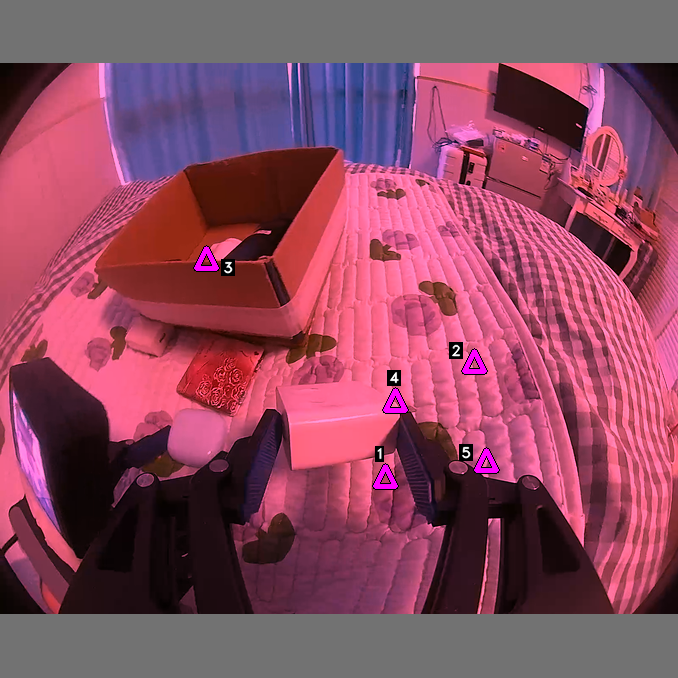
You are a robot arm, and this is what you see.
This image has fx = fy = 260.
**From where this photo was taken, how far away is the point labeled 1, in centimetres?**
~15.0 centimeters

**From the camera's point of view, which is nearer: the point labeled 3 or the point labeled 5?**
The point labeled 5

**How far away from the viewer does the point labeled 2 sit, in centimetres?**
~17.0 centimeters

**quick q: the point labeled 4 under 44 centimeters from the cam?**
Yes

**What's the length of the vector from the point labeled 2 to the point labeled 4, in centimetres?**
~6.5 centimeters

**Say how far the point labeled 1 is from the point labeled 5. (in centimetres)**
~6.4 centimeters

